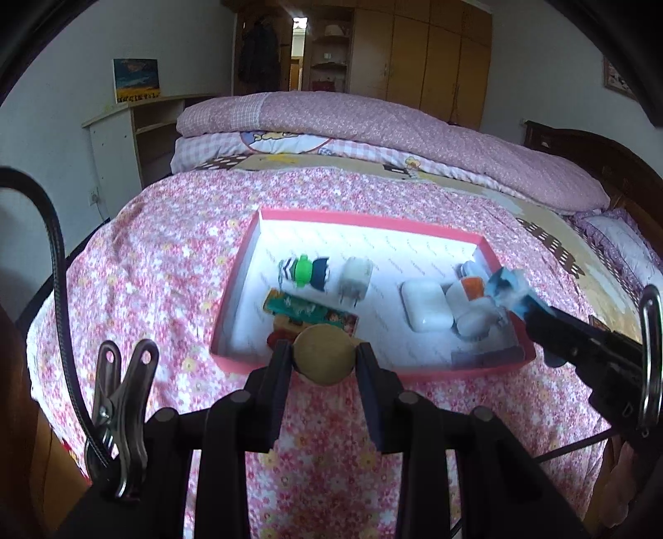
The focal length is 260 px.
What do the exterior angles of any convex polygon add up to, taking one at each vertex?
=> They add up to 360 degrees.
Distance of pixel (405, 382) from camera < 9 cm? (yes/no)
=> no
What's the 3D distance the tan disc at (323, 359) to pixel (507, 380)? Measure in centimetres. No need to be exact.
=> 20 cm
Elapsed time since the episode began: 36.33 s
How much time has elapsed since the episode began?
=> 36.33 seconds have elapsed since the episode began.
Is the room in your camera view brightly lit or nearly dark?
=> Fairly bright.
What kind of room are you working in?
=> It looks like a bedroom.
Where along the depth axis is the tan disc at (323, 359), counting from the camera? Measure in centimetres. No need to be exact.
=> 11 cm
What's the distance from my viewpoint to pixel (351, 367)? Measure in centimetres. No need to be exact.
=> 11 cm
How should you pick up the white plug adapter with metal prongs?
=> Grip it gently by its plastic body and avoid bending the prongs.
